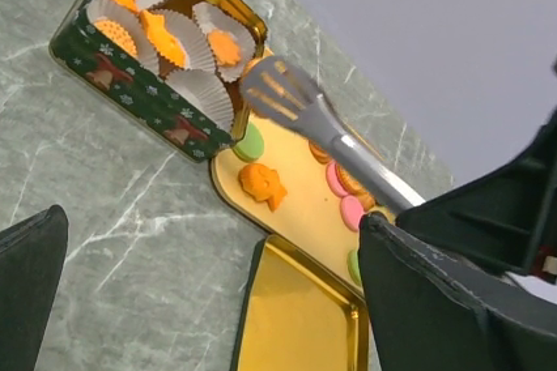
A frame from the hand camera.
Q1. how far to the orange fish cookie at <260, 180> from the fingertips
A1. 14.0 in

